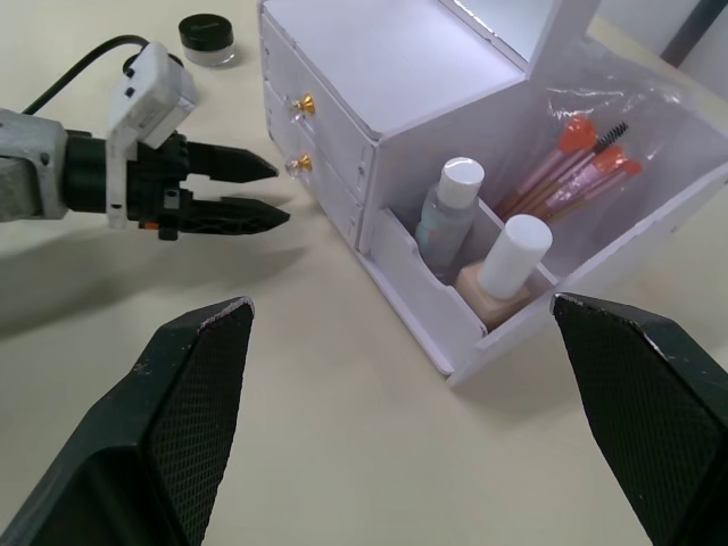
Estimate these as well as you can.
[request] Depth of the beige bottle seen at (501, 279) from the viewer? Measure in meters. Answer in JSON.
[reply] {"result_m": 0.238}
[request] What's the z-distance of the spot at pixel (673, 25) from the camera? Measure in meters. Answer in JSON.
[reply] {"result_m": 0.631}
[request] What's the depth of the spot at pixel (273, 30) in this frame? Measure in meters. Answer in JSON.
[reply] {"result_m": 0.295}
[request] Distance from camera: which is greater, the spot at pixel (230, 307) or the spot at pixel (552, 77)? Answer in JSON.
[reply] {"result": "spot at pixel (552, 77)"}
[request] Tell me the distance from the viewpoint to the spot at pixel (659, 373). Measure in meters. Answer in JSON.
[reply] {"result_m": 0.068}
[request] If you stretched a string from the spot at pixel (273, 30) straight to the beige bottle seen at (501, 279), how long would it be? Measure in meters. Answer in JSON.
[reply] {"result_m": 0.220}
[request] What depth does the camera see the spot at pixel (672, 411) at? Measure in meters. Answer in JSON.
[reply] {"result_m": 0.065}
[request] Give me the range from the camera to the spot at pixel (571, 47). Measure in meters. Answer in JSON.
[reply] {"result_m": 0.269}
